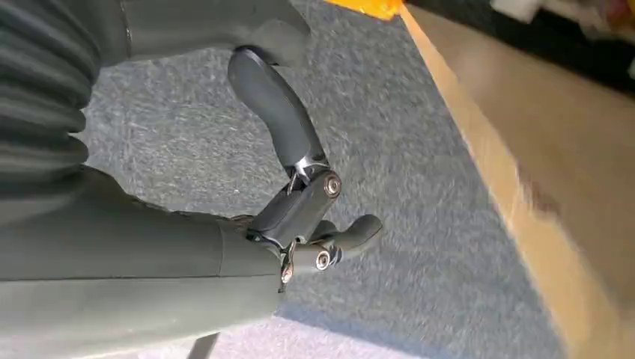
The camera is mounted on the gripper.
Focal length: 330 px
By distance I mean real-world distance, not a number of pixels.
point <572, 60> to point <486, 283> straight line ... 701 millimetres
depth margin point <154, 66> over point <572, 60> ... 159 millimetres
depth reading for point <486, 283> ... 1045 millimetres
nearer item, point <450, 298> vs point <484, 241> ... Point <484, 241>
nearer of point <392, 66> and point <529, 182> ... Point <529, 182>
